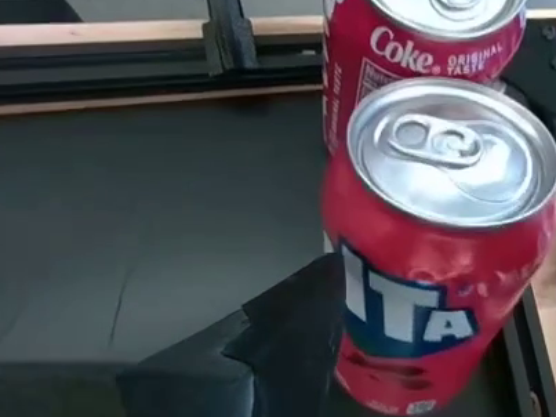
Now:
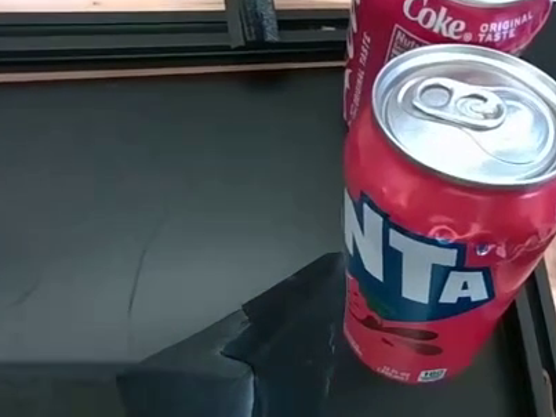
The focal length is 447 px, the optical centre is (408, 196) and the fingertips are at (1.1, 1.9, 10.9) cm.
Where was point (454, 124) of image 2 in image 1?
[431, 163]
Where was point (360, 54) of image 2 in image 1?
[334, 84]
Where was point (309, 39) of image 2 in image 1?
[288, 64]
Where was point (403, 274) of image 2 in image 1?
[385, 315]
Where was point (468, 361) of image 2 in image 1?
[456, 391]
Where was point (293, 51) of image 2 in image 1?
[271, 77]
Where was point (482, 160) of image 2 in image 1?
[459, 201]
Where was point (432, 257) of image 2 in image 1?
[413, 298]
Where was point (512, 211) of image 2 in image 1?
[492, 252]
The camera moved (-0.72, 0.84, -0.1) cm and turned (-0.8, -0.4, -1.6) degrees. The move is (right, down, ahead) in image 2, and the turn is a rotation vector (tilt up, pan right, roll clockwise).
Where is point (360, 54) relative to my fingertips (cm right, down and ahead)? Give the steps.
Match in image 1: (334, 84)
Lens distortion: small
Without the rotation = (334, 84) rotated by (0.8, 0.4, 1.6) degrees = (340, 75)
Shift in y = 75 − 54 = 21 px
Pixels from centre = 75 − 196 = -121 px
Depth = (focal length × move down − pixels from centre × move ahead) / shift = (447 × 0.84 − (-121) × (-0.1)) / 21 = (375.48 − 12.1) / 21 = 363.38 / 21 = 17.3 cm
Right of the camera = (x − centre x) × depth / focal length = (360 − 408) × 17.3 / 447 = -1.9 cm
Down from the camera = (y − centre y) × depth / focal length = (54 − 196) × 17.3 / 447 = -5.5 cm
Offset = (right, down, depth) − fingertips = (-1.9, -5.5, 17.3) − (1.1, 1.9, 10.9) = (-3.0, -7.4, 6.4) cm
Is that point where the fingertips would close? no
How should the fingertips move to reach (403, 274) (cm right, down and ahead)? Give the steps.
Match in image 1: (385, 315)
Lens distortion: small
Without the rotation = (385, 315) rotated by (0.8, 0.4, 1.6) degrees = (385, 308)
Shift in y = 308 − 274 = 34 px
Pixels from centre = 308 − 196 = 112 px
Depth = (focal length × move down − pixels from centre × move ahead) / shift = (447 × 0.84 − 112 × (-0.1)) / 34 = (375.48 − (-11.2)) / 34 = 386.68 / 34 = 11.4 cm
Right of the camera = (x − centre x) × depth / focal length = (403 − 408) × 11.4 / 447 = -0.1 cm
Down from the camera = (y − centre y) × depth / focal length = (274 − 196) × 11.4 / 447 = 2.0 cm
Offset = (right, down, depth) − fingertips = (-0.1, 2.0, 11.4) − (1.1, 1.9, 10.9) = (-1.2, 0.1, 0.5) cm
Is that point where the fingertips would close? yes
